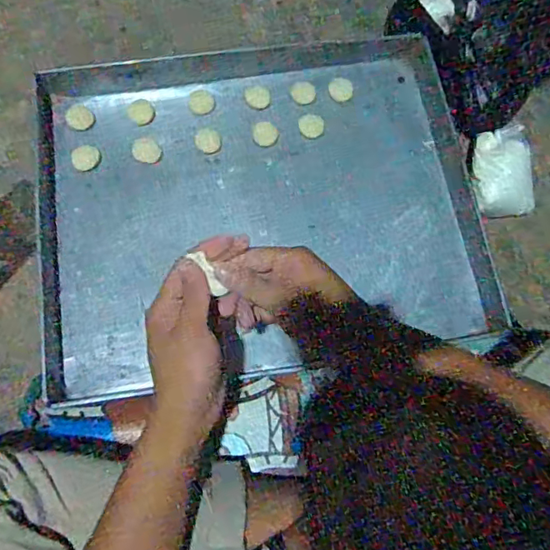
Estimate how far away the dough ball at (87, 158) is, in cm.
66.7
